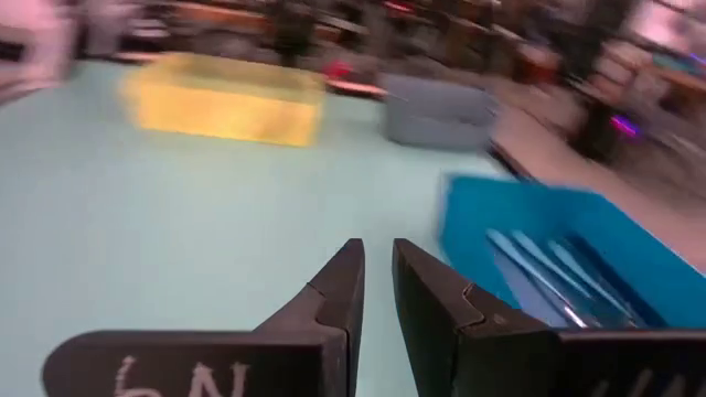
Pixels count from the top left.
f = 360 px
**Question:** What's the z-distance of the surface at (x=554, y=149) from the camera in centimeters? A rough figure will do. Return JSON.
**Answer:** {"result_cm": 332}

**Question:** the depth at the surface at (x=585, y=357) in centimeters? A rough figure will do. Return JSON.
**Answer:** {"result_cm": 4}

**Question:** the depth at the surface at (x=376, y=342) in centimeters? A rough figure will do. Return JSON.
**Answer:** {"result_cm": 27}

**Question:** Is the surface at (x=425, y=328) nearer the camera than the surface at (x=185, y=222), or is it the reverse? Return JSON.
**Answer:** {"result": "surface at (x=425, y=328)"}

